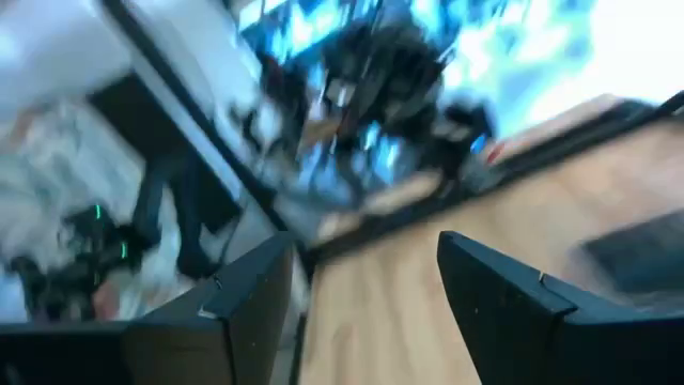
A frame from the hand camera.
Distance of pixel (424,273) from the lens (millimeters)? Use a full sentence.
From the look of it, pixel (424,273) is 558 mm from the camera.
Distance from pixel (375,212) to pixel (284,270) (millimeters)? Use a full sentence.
From pixel (284,270) to pixel (375,212) it is 642 mm.
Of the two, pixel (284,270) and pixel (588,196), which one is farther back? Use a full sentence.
In terms of distance to the camera, between pixel (284,270) and pixel (588,196) the larger belongs to pixel (588,196).
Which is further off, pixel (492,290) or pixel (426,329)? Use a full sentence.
Of pixel (492,290) and pixel (426,329), the camera is farther from pixel (426,329).
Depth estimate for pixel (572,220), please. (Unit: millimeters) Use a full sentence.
Pixel (572,220) lies at roughly 496 mm from the camera.
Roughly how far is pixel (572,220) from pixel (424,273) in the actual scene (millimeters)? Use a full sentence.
Pixel (572,220) and pixel (424,273) sit about 226 mm from each other.
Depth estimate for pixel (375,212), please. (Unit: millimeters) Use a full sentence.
The range from the camera to pixel (375,212) is 729 mm.
